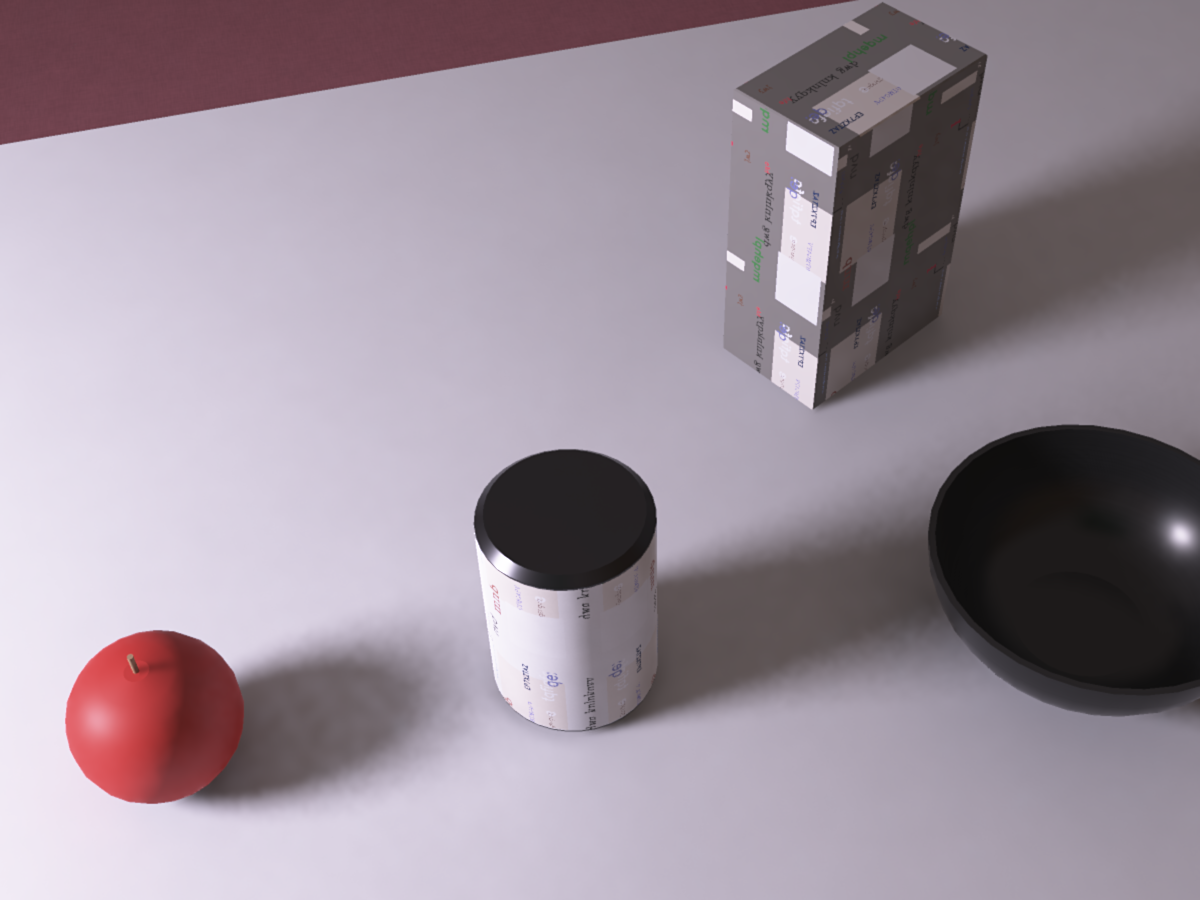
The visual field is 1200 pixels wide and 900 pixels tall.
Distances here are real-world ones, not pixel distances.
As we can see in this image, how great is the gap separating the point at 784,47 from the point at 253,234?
37.3 cm

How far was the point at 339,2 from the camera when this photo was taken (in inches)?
87.49

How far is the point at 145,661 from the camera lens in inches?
25.15

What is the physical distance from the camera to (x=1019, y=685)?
653 millimetres

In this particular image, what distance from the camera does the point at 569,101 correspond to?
1.00m

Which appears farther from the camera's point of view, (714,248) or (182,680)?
(714,248)

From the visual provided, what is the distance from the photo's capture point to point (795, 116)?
70.8cm

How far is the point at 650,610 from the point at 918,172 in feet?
0.85

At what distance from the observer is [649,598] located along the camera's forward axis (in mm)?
647

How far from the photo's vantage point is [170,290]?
0.89 metres

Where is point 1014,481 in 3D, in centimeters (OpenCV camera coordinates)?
(19.4, 1.5, 73.5)

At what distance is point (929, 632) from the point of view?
2.356ft

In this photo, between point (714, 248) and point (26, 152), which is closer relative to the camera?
point (714, 248)

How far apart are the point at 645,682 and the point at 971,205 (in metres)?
0.40

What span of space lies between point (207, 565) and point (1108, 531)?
430mm

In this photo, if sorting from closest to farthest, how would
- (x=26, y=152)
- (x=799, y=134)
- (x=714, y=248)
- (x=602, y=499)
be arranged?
(x=602, y=499) → (x=799, y=134) → (x=714, y=248) → (x=26, y=152)

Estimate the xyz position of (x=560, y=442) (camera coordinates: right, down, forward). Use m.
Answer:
(-0.020, -0.004, 0.805)
